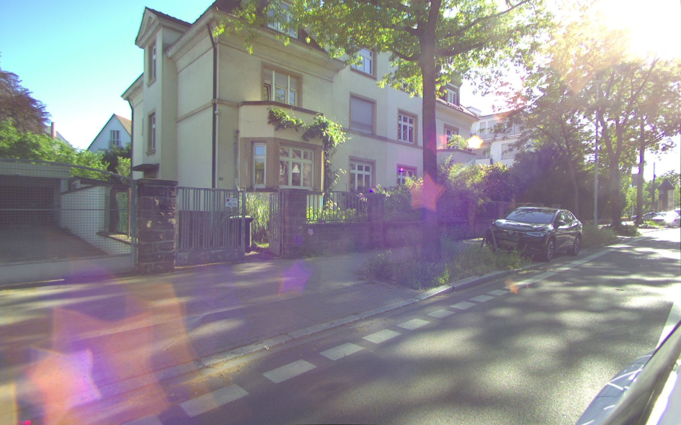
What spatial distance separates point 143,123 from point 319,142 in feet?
31.6

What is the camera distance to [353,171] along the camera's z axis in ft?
60.0

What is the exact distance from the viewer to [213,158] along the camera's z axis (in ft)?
43.1

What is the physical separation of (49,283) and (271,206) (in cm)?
539

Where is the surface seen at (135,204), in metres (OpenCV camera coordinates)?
(-3.92, -0.08, 6.90)

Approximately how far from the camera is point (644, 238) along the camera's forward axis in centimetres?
1887

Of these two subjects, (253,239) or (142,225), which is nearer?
(142,225)

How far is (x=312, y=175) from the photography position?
1486 cm

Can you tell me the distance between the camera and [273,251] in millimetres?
9925

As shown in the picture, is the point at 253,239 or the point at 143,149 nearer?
the point at 253,239

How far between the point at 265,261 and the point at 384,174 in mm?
12450

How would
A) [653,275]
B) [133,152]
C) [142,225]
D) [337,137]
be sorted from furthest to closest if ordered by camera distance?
[133,152]
[337,137]
[653,275]
[142,225]

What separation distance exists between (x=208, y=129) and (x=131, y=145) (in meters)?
11.4

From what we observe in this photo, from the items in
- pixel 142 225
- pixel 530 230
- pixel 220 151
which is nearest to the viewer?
pixel 142 225

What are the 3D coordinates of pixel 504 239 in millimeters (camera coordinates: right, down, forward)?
(4497, 795, 9407)

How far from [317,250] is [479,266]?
421 centimetres

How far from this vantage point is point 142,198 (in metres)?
6.87

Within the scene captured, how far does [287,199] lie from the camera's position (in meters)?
9.27

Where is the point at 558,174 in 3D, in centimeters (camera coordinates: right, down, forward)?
(1632, -244, 2586)

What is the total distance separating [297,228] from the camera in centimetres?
941

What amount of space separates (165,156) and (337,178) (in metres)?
7.95

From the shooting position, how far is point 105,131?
53086 millimetres

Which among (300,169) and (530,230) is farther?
(300,169)
